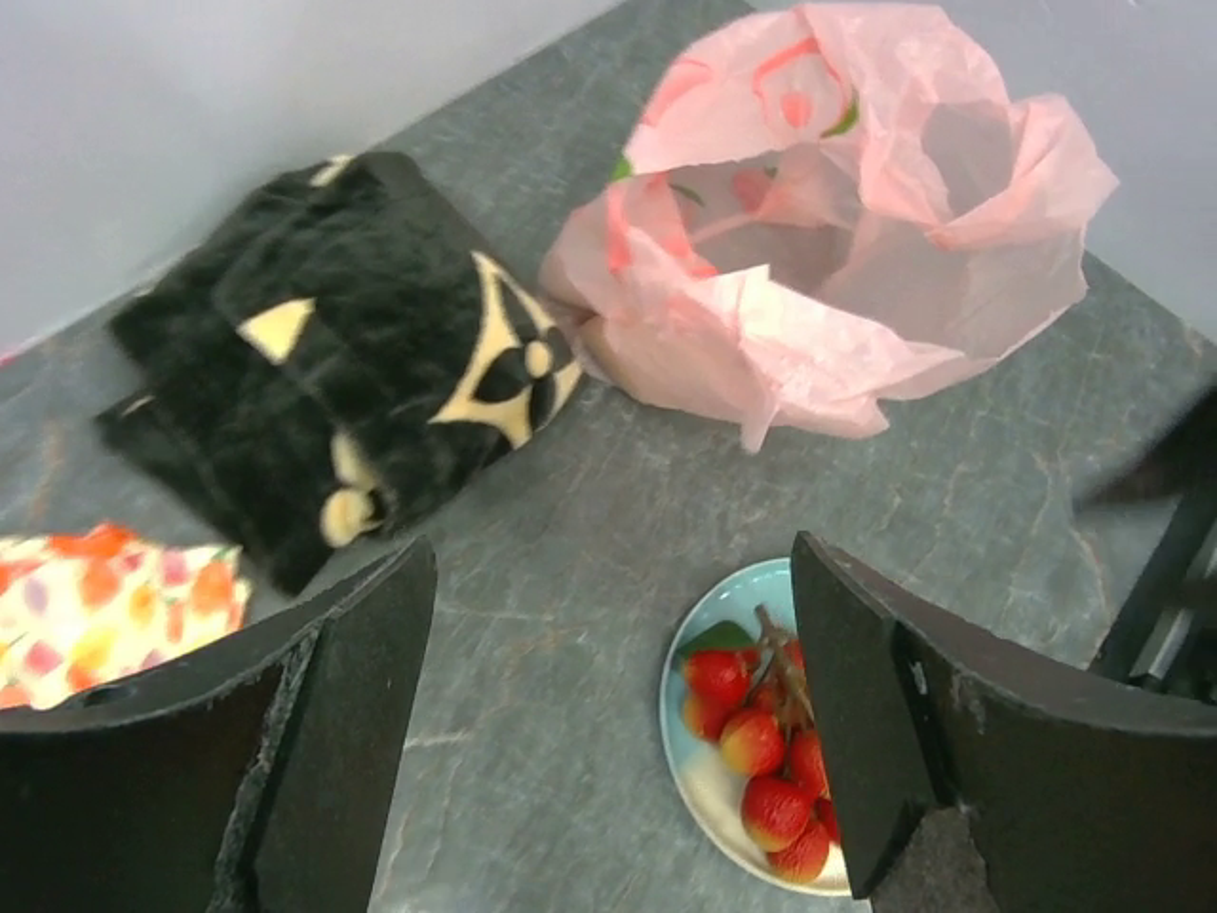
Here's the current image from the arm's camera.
Operator: Comparing the red fruit at [774, 809] with the black patterned cloth at [339, 356], is it an error to call the red fruit at [774, 809] the larger one?
Robot: Yes.
Operator: If a camera's view just spans the black patterned cloth at [339, 356], would the red fruit at [774, 809] at that same distance fit inside it too?
Robot: Yes.
